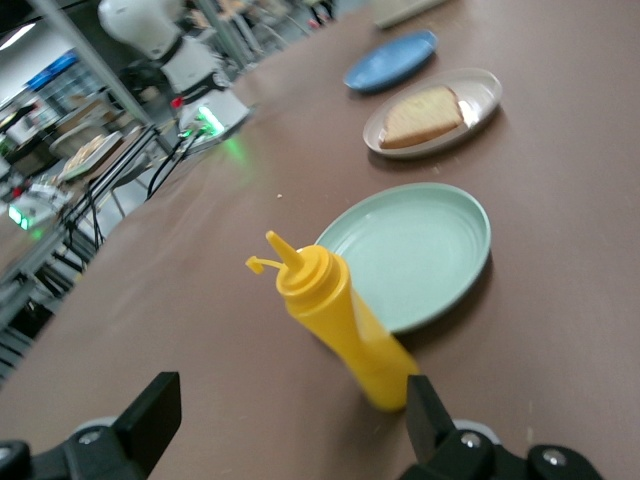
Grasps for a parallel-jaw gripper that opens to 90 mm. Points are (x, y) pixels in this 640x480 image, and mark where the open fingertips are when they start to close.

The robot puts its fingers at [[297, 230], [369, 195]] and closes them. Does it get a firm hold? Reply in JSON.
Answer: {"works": false, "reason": "misses"}

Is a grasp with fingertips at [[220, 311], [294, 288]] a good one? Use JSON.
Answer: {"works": false, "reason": "finger_hits_object"}

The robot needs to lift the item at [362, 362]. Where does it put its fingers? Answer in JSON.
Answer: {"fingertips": [[268, 288], [353, 266]]}

